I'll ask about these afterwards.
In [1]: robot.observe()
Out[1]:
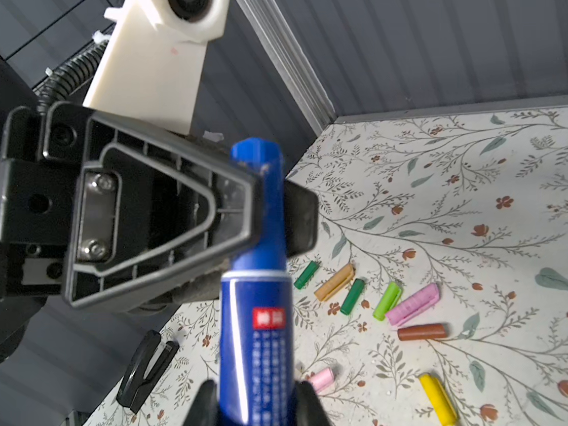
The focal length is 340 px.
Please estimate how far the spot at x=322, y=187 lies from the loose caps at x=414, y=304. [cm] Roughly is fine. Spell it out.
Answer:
Twenty-nine centimetres.
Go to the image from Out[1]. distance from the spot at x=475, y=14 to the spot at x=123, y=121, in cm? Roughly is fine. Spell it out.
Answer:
Fifty centimetres.
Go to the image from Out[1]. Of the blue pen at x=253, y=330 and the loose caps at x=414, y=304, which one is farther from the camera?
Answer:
The loose caps.
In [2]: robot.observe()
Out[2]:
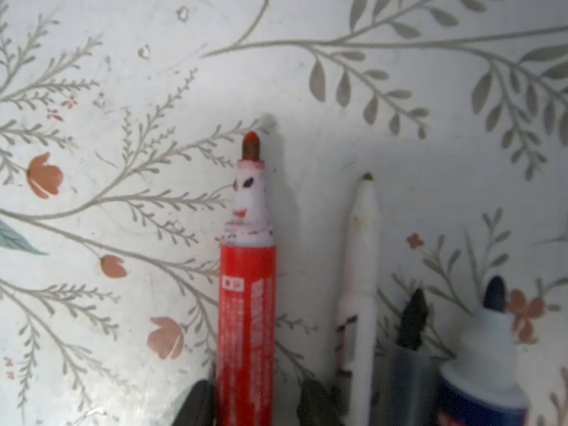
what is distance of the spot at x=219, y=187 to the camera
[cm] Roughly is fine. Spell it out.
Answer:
Nine centimetres.
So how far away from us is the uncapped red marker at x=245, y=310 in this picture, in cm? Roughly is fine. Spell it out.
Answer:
Eight centimetres.
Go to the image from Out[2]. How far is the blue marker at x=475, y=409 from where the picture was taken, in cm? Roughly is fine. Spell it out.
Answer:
Eight centimetres.
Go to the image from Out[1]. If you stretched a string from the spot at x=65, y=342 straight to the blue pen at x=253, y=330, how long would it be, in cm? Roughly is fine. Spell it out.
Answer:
Sixty-three centimetres.
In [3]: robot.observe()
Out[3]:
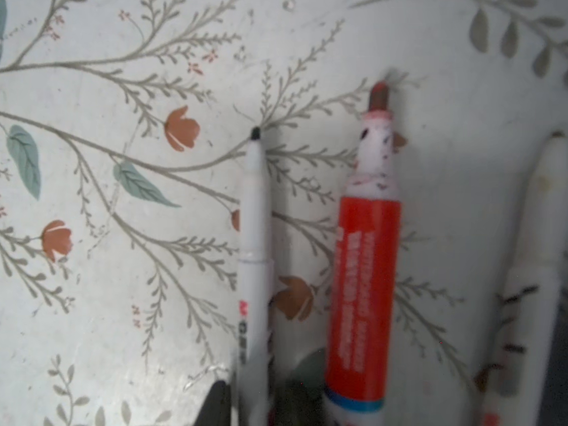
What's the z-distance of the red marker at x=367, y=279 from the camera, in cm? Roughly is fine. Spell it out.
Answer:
Eight centimetres.
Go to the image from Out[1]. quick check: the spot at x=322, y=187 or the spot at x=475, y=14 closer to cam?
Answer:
The spot at x=475, y=14.
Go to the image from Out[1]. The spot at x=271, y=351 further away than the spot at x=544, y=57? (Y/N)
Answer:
N.
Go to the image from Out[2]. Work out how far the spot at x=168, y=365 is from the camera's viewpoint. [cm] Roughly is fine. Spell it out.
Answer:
Ten centimetres.
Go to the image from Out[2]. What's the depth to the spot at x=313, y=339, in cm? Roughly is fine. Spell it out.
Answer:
Ten centimetres.
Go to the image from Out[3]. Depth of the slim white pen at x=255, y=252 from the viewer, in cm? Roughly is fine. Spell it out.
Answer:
Nine centimetres.
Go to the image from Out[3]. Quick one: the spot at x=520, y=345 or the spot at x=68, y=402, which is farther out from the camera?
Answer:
The spot at x=68, y=402.
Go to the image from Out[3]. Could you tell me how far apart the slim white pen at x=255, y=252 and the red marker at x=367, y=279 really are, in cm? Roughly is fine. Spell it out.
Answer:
Three centimetres.
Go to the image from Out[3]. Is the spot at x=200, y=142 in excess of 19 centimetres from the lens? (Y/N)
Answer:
N.
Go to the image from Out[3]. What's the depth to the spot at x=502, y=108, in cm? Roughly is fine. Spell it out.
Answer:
Nine centimetres.
